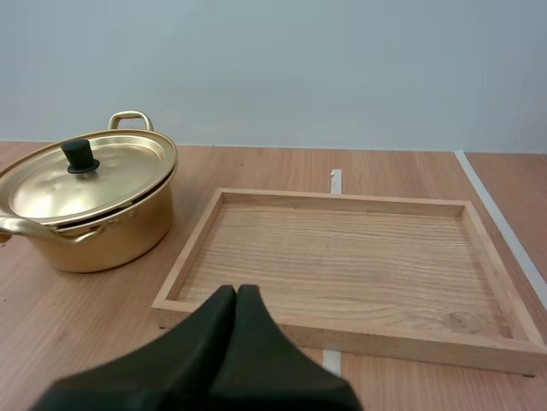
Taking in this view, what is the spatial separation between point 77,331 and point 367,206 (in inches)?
10.97

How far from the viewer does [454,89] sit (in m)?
0.405

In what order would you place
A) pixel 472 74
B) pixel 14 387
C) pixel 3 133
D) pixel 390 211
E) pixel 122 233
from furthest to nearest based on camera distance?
pixel 3 133
pixel 472 74
pixel 390 211
pixel 122 233
pixel 14 387

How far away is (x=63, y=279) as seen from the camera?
302 mm

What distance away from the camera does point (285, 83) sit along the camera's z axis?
434 mm

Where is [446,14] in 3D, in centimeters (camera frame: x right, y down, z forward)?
(18.7, -21.2, 36.1)

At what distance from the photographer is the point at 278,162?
45.3 cm

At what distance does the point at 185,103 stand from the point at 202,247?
0.253m

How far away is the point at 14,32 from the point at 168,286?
1.474 ft

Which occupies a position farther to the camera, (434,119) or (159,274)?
(434,119)

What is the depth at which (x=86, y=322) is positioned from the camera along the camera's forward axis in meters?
0.263

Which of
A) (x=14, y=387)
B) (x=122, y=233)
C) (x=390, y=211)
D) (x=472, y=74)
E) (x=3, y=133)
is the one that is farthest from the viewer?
(x=3, y=133)

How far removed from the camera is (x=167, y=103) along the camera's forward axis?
0.477 metres

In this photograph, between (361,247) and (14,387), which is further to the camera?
(361,247)

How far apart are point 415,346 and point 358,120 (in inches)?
12.26

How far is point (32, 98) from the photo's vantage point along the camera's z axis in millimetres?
510

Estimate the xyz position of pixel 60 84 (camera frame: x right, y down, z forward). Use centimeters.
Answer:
(-31.9, -18.3, 48.7)

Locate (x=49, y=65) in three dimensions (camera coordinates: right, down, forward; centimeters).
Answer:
(-32.4, -20.4, 47.2)

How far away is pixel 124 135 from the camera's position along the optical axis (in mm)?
367

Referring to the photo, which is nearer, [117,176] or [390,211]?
[117,176]

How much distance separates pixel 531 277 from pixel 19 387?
1.292ft

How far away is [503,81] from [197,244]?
398mm

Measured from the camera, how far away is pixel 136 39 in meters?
0.431
